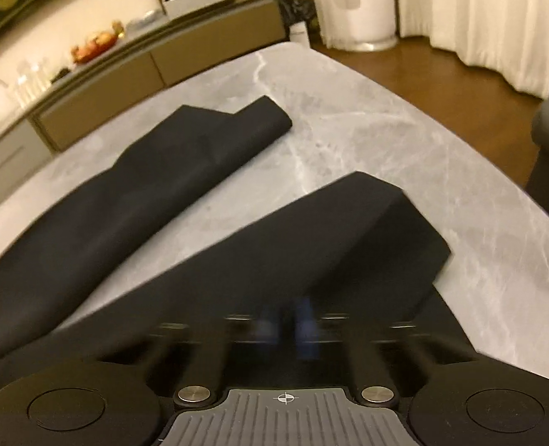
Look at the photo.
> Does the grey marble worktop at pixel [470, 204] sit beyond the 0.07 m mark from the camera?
Yes
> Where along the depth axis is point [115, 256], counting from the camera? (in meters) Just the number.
0.196
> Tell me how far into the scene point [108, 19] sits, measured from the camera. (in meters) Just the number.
1.068
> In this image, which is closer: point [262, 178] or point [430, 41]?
point [262, 178]
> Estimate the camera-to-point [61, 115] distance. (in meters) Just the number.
0.983
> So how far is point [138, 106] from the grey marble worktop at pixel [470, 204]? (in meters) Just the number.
0.402
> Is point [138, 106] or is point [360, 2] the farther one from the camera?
point [360, 2]
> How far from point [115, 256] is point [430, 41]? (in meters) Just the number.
1.558
